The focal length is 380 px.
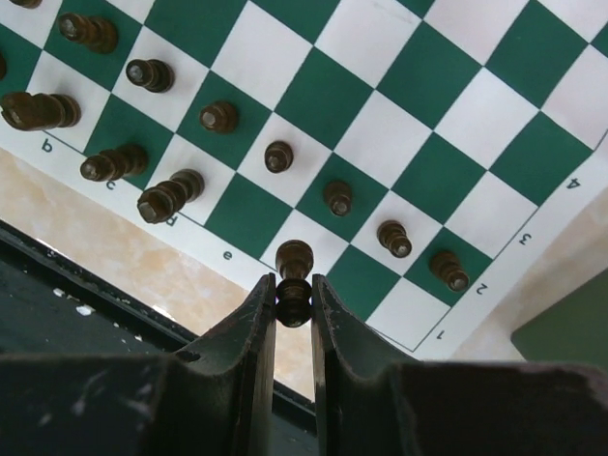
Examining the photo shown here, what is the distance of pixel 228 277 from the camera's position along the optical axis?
0.223 metres

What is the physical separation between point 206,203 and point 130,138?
0.170 feet

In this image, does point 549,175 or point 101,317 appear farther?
point 101,317

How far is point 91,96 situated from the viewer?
19.4 centimetres

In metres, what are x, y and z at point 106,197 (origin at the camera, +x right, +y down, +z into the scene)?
(-0.110, -0.017, 0.210)

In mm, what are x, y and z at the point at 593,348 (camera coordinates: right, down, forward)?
(146, 61, 188)

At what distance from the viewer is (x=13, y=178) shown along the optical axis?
0.685 feet

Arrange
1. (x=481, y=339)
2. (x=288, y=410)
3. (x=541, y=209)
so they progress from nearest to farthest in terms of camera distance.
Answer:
1. (x=541, y=209)
2. (x=481, y=339)
3. (x=288, y=410)

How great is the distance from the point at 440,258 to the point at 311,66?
0.401ft

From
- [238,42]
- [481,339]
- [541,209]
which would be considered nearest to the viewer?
[238,42]

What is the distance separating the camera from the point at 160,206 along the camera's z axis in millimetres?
159

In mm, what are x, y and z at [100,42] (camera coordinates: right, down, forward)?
(-95, -86, 176)

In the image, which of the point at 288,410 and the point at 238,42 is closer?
the point at 238,42

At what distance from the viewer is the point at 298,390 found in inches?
9.77

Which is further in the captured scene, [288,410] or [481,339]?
[288,410]

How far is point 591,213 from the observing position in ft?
0.677

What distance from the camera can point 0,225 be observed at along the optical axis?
221mm

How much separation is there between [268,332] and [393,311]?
14.9 cm

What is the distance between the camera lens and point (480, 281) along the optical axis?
0.720 feet

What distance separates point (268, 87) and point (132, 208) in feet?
0.329

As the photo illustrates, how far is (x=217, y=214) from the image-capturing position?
8.32 inches

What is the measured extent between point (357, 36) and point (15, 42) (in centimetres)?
16.8

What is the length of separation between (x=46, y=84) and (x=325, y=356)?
0.673ft
